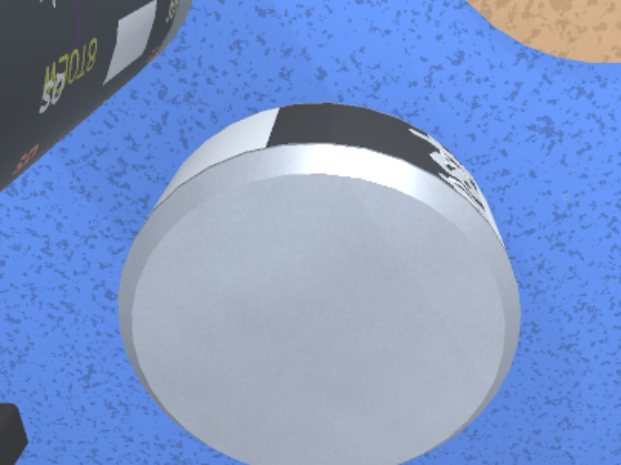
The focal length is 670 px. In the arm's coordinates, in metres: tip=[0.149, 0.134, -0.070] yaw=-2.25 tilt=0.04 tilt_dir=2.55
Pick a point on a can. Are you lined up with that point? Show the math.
Can: at (320, 293)
Spot straight below the gripper: (341, 323)
Offset right in the picture ~ -0.004 m
Offset up in the picture ~ 0.007 m
Picture right, in the arm's axes = (cos(yaw), sin(yaw)) = (cos(-2.25), sin(-2.25)) = (-0.628, -0.778)
Picture up, in the arm's axes = (-sin(yaw), cos(yaw)) = (0.778, -0.628)
Move = offset right * picture right + offset up * picture up = -0.004 * (-0.628, -0.778) + 0.007 * (0.778, -0.628) = (0.008, -0.001) m
Target = tip + move = (0.149, 0.134) + (0.008, -0.001) = (0.157, 0.133) m
Distance to move = sqrt(0.008**2 + (-0.001)**2) = 0.008 m
Lined up (within 0.02 m)? 0.008 < 0.02, so yes
